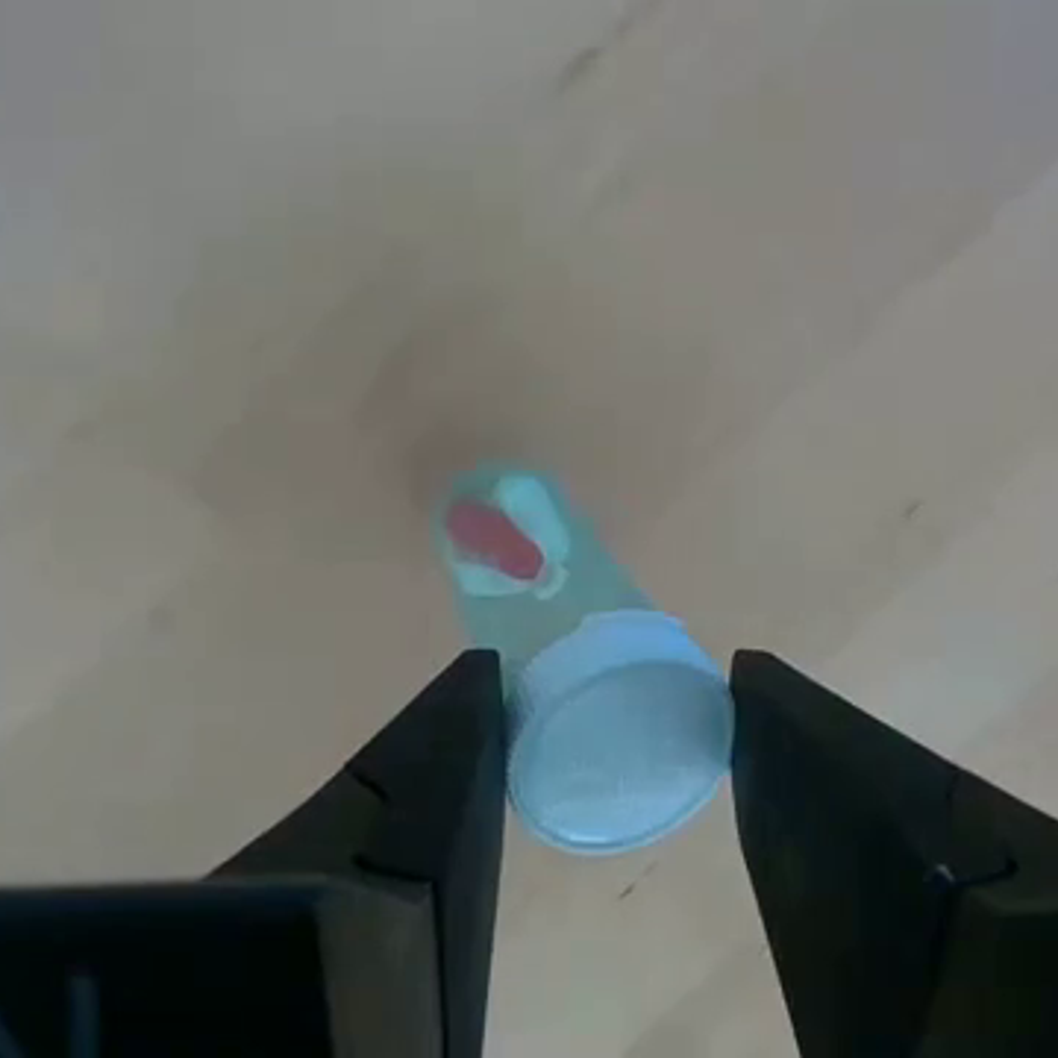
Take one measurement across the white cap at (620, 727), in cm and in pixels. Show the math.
Actual size: about 2.7 cm
Endpoints: (620, 612), (620, 850)
Size in the image = 850 - 612 = 238 px
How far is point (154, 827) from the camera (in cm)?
16.3
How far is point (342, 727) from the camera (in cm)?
16.7
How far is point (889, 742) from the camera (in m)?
0.08
